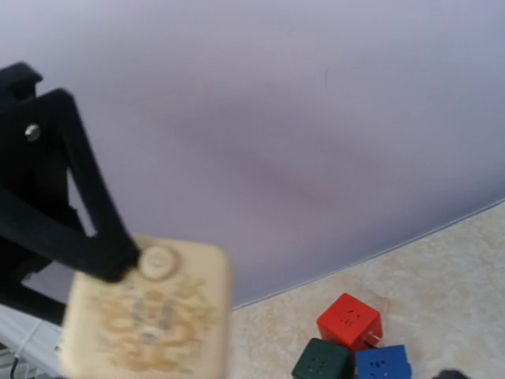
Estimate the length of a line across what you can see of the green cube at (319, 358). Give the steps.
True size ≈ 6.3 cm
Endpoints: (299, 358), (352, 358)
Size in the image = 352 − 299 = 53 px
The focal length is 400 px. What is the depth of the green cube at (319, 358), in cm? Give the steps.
Depth = focal length × true size / size in the image = 400 × 6.3 / 53 = 47.5 cm
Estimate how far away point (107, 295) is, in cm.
12.8
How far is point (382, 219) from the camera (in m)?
0.65
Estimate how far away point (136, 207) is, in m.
0.56
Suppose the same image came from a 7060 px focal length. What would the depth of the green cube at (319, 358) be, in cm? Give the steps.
Depth = focal length × true size / size in the image = 7060 × 6.3 / 53 = 839.2 cm
